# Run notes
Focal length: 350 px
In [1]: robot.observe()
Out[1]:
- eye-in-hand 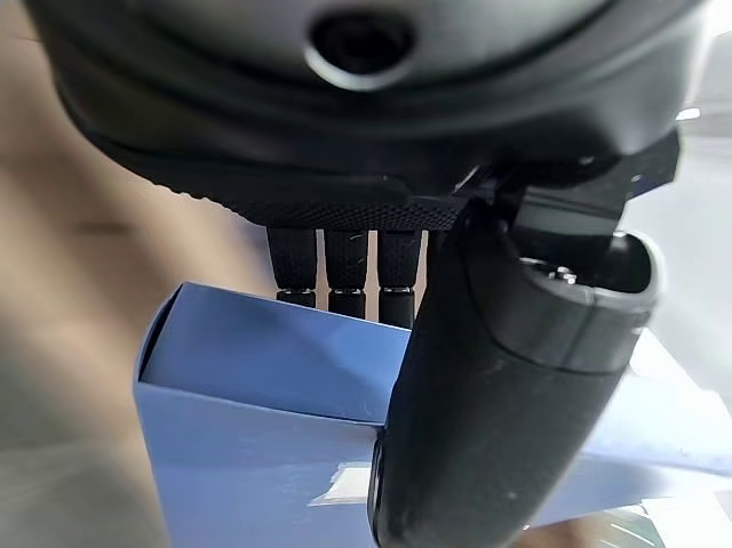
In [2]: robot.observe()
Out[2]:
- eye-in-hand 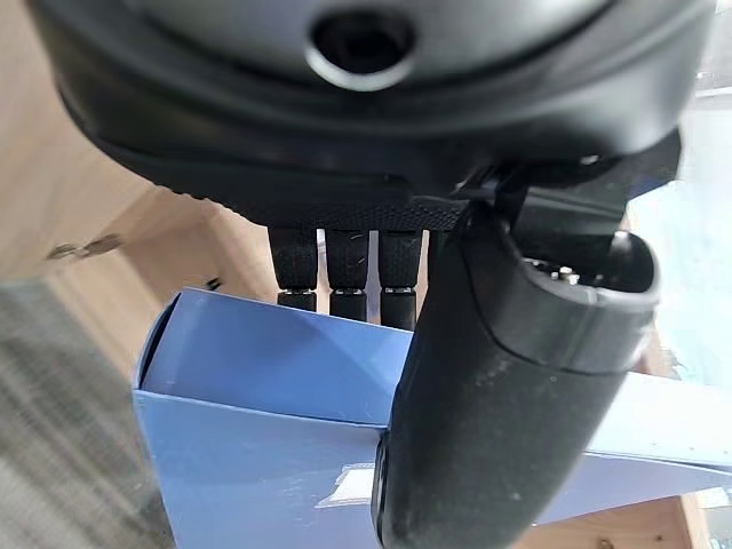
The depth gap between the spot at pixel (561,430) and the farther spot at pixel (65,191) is 25.4 centimetres.
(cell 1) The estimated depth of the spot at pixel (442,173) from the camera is 6.1 centimetres.
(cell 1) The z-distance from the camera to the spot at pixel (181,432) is 10.3 centimetres.
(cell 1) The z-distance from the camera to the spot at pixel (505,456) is 6.7 centimetres.
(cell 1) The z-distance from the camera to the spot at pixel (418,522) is 7.7 centimetres.
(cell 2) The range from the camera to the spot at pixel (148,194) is 41.0 centimetres.
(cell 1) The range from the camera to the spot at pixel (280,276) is 14.0 centimetres.
